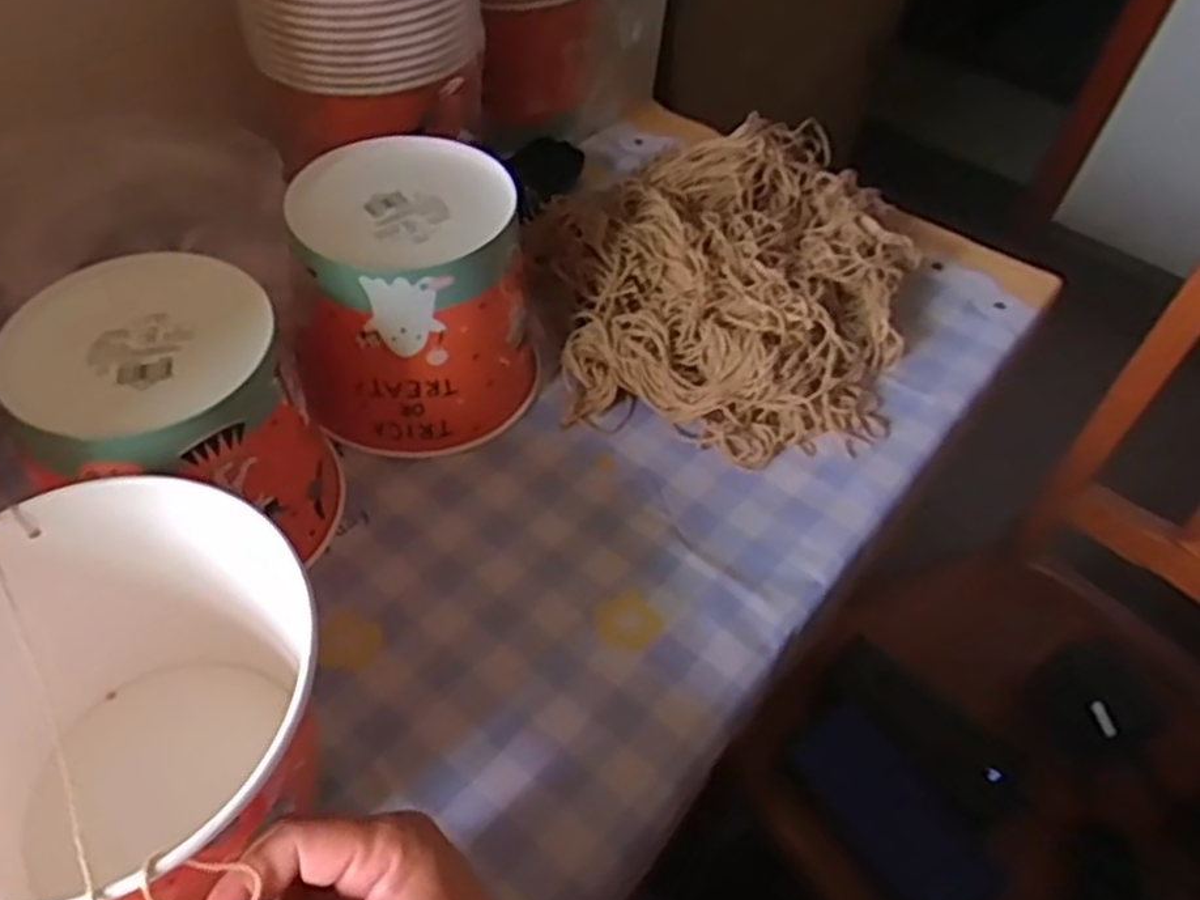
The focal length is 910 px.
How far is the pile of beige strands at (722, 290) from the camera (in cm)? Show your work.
Opposite edges: (527, 255), (919, 255)
Physical size ≈ 27.2 cm
Size in the image = 919 - 527 = 392 px
Distance = focal length · physical size / size in the image = 910 · 27.2 / 392 = 63.1 cm
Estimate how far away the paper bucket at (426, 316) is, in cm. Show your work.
Opposite edges: (409, 134), (409, 458)
Physical size ≈ 19.7 cm
Size in the image = 458 - 134 = 324 px
Distance = focal length · physical size / size in the image = 910 · 19.7 / 324 = 55.3 cm
